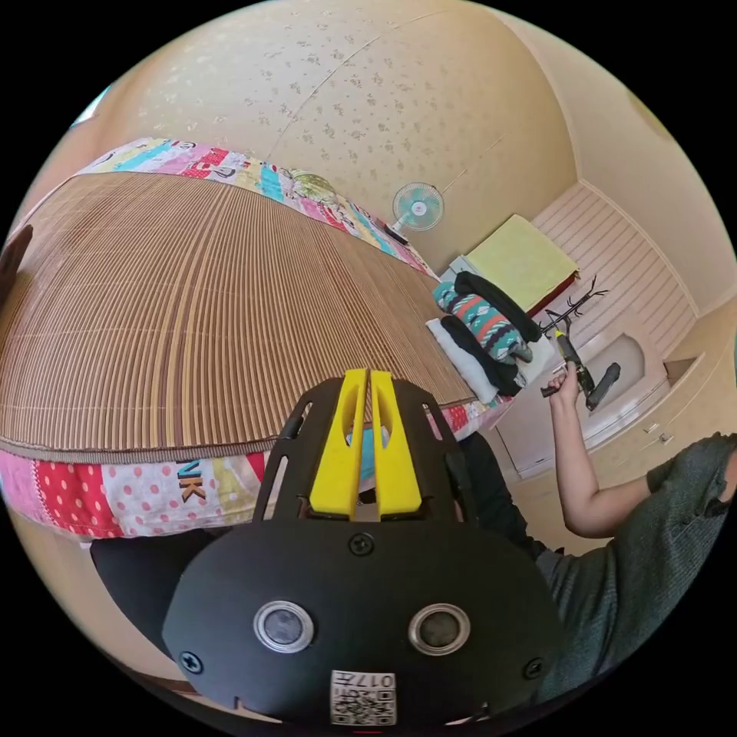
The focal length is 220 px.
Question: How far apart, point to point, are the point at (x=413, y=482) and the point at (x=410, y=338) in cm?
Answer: 54.3

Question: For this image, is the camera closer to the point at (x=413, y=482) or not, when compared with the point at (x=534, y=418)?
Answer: Yes.

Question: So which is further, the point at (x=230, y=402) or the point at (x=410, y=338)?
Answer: point at (x=410, y=338)

